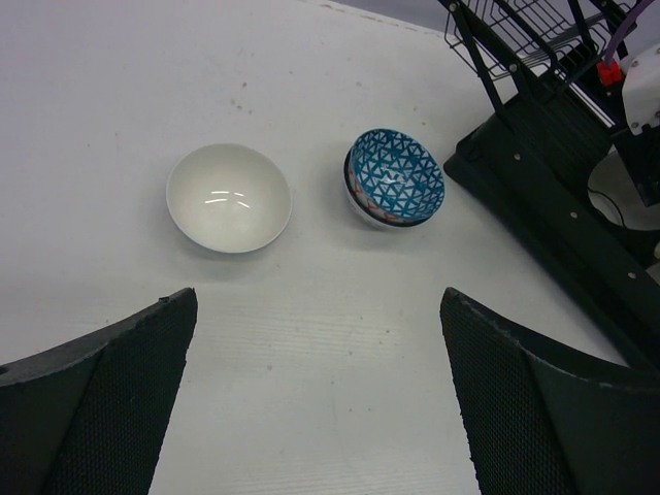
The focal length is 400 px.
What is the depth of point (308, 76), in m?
0.54
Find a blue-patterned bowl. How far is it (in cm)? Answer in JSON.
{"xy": [399, 179], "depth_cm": 49.3}
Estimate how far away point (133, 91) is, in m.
0.46
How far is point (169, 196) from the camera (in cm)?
37.0
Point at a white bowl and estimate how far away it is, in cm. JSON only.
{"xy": [230, 201], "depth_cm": 44.2}
